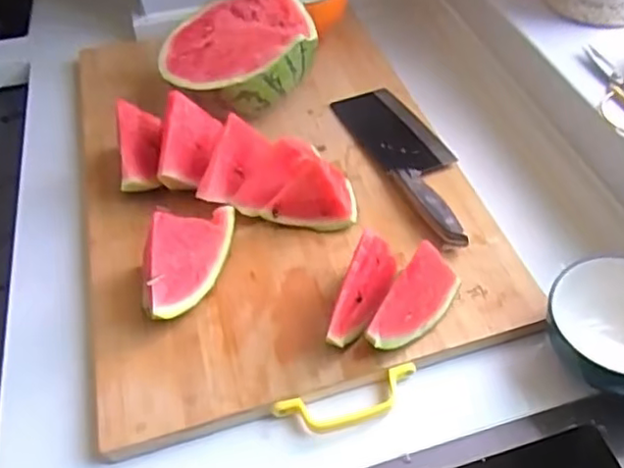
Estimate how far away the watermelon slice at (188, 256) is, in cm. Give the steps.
Edge pixels: (169, 212), (169, 320)
Physical span ≈ 10.0 cm
Span in the image = 320 - 212 = 108 px
Focal length ≈ 640 px
Distance = focal length * physical span / span in the image = 640 * 10.0 / 108 = 59.3 cm
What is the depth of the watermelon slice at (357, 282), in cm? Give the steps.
Edge pixels: (385, 240), (338, 348)
Physical span ≈ 10.0 cm
Span in the image = sqrt((385 - 338)^2 + (348 - 240)^2) = 118 px
Distance = focal length * physical span / span in the image = 640 * 10.0 / 118 = 54.2 cm
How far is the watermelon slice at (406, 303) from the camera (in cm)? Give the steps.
Edge pixels: (442, 255), (375, 348)
Physical span ≈ 9.8 cm
Span in the image = sqrt((442 - 375)^2 + (348 - 255)^2) = 115 px
Distance = focal length * physical span / span in the image = 640 * 9.8 / 115 = 54.5 cm
